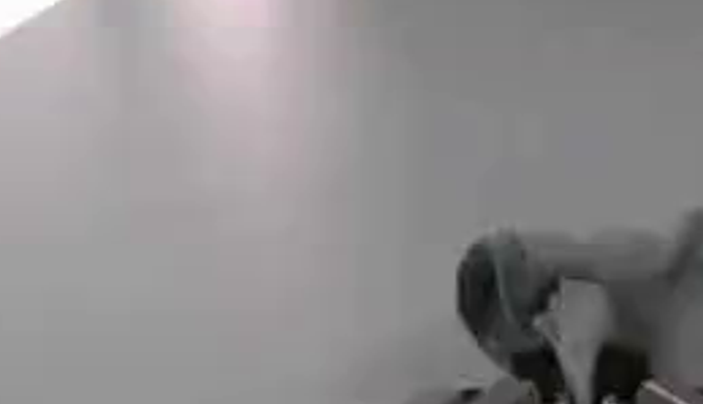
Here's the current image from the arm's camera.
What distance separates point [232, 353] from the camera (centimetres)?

Its depth is about 25.6 centimetres.

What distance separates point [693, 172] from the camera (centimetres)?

Its depth is about 31.0 centimetres.

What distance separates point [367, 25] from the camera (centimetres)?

Its depth is about 48.2 centimetres.

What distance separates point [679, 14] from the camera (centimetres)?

Its depth is about 45.4 centimetres.

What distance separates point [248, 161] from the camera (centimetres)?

Its depth is about 35.8 centimetres.

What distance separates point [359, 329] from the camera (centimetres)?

Its depth is about 25.8 centimetres.

